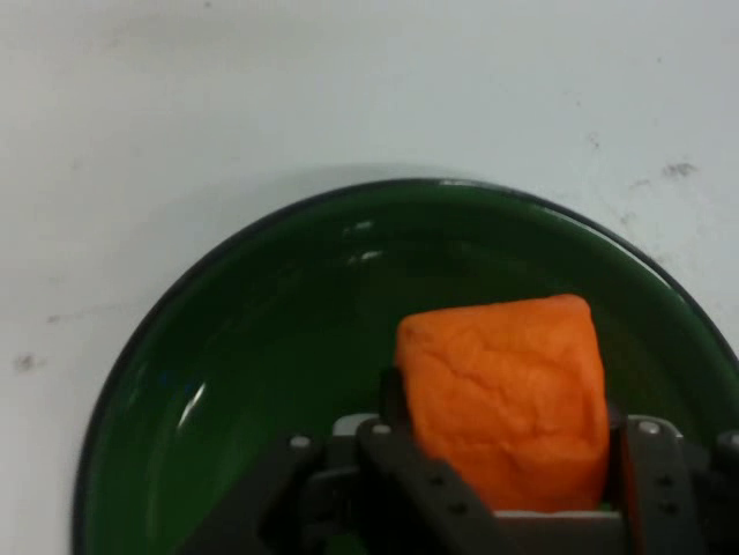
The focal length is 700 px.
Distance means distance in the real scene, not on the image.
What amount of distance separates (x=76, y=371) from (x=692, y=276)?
227 mm

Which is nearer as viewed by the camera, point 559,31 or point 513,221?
point 513,221

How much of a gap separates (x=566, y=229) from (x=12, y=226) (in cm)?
20.5

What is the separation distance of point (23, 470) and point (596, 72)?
260 millimetres

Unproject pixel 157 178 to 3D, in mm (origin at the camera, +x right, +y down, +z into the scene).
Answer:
(-82, -38, 271)

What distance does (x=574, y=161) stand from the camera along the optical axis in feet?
0.888

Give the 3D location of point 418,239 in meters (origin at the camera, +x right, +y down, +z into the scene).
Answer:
(0.018, -0.013, 0.254)

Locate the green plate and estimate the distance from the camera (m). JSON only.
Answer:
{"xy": [232, 371], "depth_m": 0.248}

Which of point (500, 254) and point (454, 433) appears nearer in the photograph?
point (454, 433)

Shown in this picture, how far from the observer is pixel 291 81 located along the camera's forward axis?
0.917 ft

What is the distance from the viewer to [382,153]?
0.894 ft

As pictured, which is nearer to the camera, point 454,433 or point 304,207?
point 454,433

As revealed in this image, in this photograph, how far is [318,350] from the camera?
251 millimetres

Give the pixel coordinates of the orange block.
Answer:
[508,393]

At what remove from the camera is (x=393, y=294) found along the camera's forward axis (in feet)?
0.834

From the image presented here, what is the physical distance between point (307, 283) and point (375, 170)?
54 mm

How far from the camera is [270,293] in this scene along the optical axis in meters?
0.250

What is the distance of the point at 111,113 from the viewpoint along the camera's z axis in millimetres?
277

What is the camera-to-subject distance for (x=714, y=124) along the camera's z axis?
273mm
